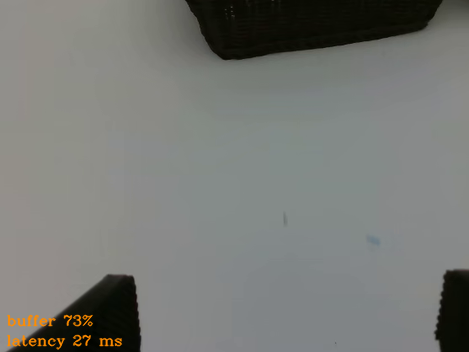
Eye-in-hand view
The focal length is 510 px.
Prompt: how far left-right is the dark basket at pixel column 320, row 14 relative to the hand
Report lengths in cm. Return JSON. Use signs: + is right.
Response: {"right_cm": 4.6}

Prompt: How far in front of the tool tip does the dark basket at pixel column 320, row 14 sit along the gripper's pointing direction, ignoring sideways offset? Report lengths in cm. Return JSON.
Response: {"value_cm": 43.7}

